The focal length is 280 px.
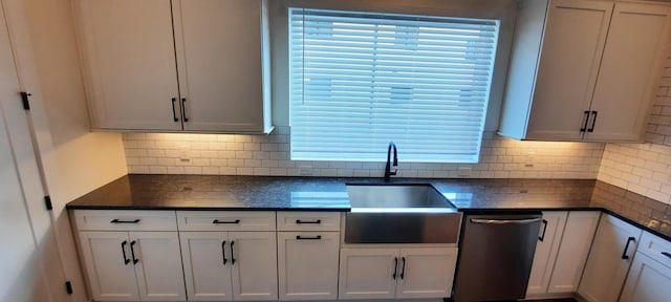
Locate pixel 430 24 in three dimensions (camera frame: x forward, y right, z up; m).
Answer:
(2.21, 0.76, 1.01)

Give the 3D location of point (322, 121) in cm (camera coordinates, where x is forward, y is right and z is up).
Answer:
(235, -11, 25)

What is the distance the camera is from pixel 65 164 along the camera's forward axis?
1.75 metres

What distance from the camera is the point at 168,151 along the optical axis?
2.31 metres

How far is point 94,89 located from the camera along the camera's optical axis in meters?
1.85

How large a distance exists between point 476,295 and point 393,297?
0.63 metres

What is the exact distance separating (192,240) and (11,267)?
2.81 ft

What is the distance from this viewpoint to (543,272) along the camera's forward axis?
2107 mm

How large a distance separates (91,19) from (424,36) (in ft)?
7.56

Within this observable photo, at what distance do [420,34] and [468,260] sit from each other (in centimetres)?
176

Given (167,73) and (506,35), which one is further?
(506,35)

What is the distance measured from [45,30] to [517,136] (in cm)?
318

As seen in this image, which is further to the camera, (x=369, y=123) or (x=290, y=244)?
(x=369, y=123)

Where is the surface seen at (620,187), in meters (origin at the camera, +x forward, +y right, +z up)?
(2.36, 2.43, -0.31)

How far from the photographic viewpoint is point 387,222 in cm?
184

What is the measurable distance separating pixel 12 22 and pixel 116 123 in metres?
0.70

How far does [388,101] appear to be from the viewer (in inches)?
92.0

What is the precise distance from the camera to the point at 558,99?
204 centimetres

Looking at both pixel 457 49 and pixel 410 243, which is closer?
pixel 410 243

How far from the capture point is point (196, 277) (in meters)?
1.94

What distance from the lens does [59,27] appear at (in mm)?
1663
